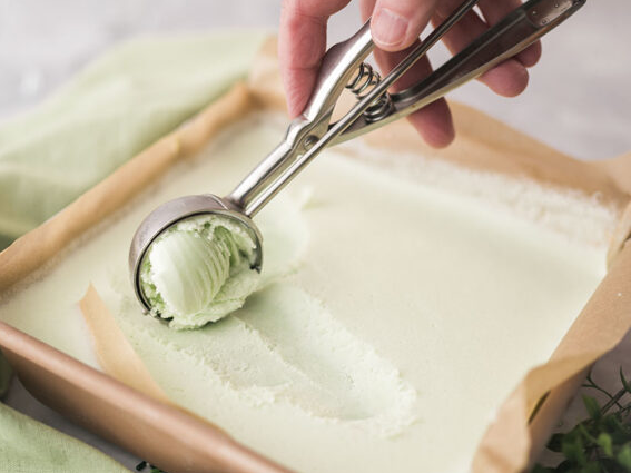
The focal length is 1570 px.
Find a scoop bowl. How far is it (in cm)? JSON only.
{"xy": [177, 216], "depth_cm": 57.5}
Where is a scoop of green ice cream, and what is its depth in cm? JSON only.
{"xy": [199, 269], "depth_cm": 57.0}
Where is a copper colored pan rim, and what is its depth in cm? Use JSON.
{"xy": [227, 447], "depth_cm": 51.0}
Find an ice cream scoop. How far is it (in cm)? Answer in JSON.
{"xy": [236, 237], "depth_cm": 58.8}
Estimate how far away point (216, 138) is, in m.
0.685
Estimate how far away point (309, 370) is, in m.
0.570
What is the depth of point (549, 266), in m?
0.614
